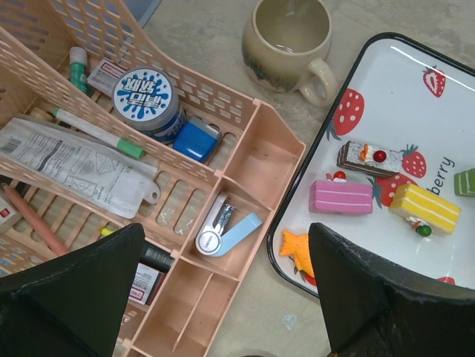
Determine whether the pink cake lies to the right or left of the gripper in image coordinates.
right
Would a person carrying the pink cake over to the peach desk organiser near <253, 165> have to move it toward the right or the left side of the photo?
left
